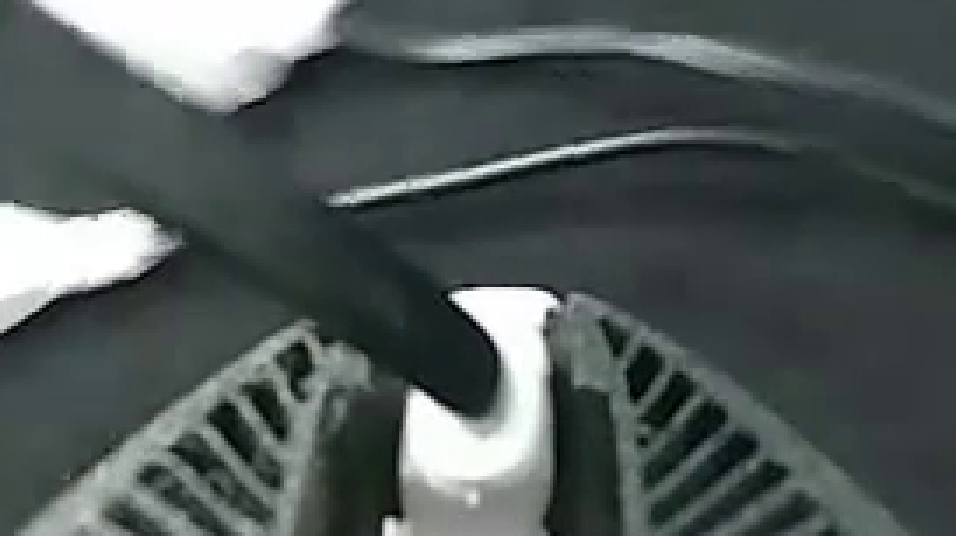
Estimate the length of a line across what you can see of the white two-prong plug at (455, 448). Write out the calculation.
Real span ~ 1.2 cm
Opposite edges: (397, 448), (555, 448)
Span in pixels = 555 - 397 = 158 px
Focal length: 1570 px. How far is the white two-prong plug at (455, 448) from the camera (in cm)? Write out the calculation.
Depth = focal length * real span / span in pixels = 1570 * 1.2 / 158 = 11.9 cm
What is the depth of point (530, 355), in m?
0.124
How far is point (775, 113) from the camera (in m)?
0.236
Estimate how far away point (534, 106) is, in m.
0.245
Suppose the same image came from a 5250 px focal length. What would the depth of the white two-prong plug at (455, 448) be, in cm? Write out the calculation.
Depth = focal length * real span / span in pixels = 5250 * 1.2 / 158 = 39.9 cm
